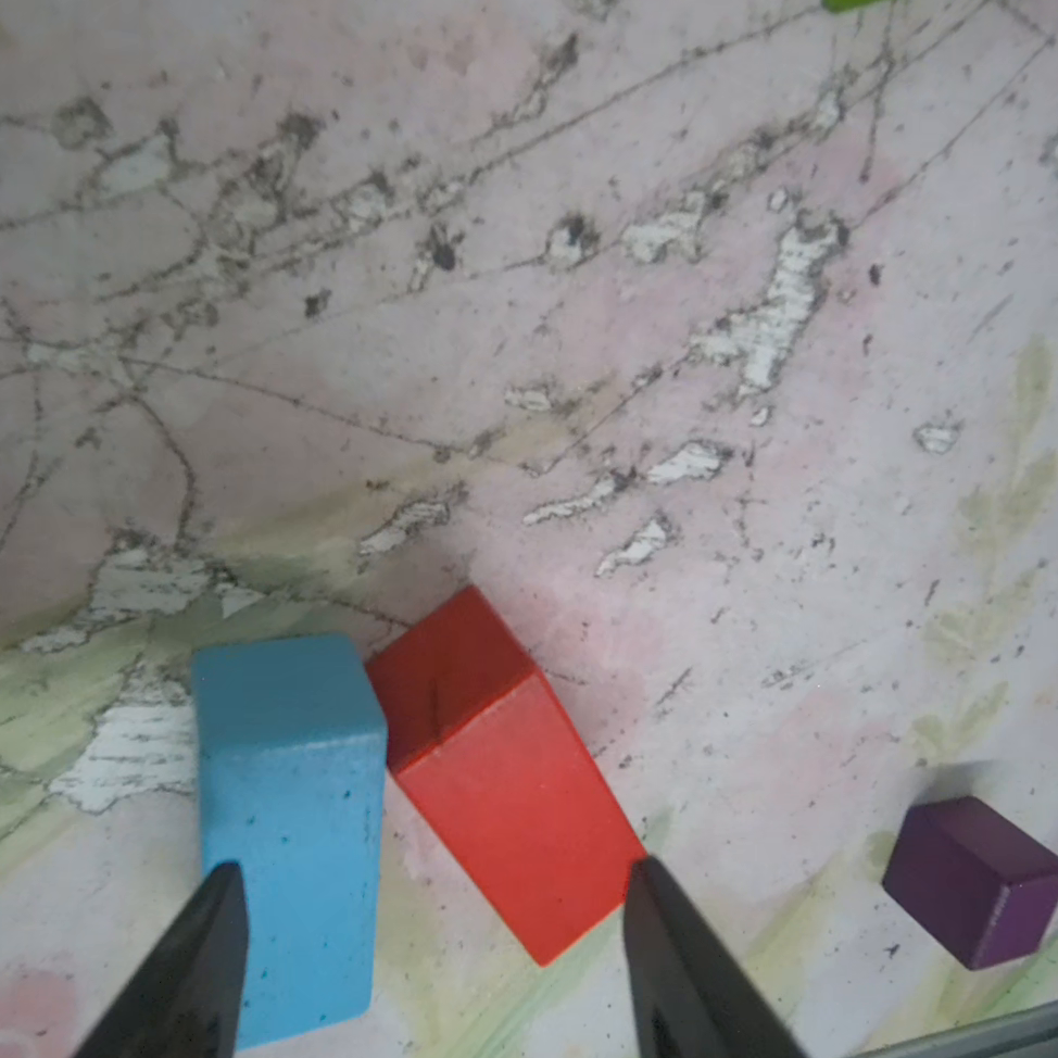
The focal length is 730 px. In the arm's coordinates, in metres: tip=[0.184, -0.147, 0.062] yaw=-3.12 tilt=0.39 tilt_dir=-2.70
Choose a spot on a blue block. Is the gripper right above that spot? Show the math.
Blue block: pixel (289, 708)
Where the gripper would land: (386, 786)
Error right in the picture ~ -0.014 m
Error up in the picture ~ 0.011 m
Picture right, in the arm's axes = (cos(yaw), sin(yaw)) = (cos(-3.12), sin(-3.12)) = (-1.000, -0.022)
Picture up, in the arm's axes = (-sin(yaw), cos(yaw)) = (0.022, -1.000)
Move = error right * picture right + error up * picture up = -0.014 * (-1.000, -0.022) + 0.011 * (0.022, -1.000) = (0.014, -0.011) m
New position = tip + move = (0.184, -0.147) + (0.014, -0.011) = (0.198, -0.158) m
Length of the move = sqrt(0.014**2 + (-0.011)**2) = 0.018 m
Lined up (within 0.02 m)? 0.018 < 0.02, so yes
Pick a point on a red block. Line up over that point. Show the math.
Red block: pixel (491, 763)
Where the gripper would land: (386, 786)
Error right in the picture ~ 0.018 m
Error up in the picture ~ 0.001 m
Picture right, in the arm's axes = (cos(yaw), sin(yaw)) = (cos(-3.12), sin(-3.12)) = (-1.000, -0.022)
Picture up, in the arm's axes = (-sin(yaw), cos(yaw)) = (0.022, -1.000)
Move = error right * picture right + error up * picture up = 0.018 * (-1.000, -0.022) + 0.001 * (0.022, -1.000) = (-0.018, -0.001) m
New position = tip + move = (0.184, -0.147) + (-0.018, -0.001) = (0.166, -0.148) m
Length of the move = sqrt((-0.018)**2 + (-0.001)**2) = 0.018 m
Lined up before the move (within 0.02 m)? 0.018 < 0.02, so yes
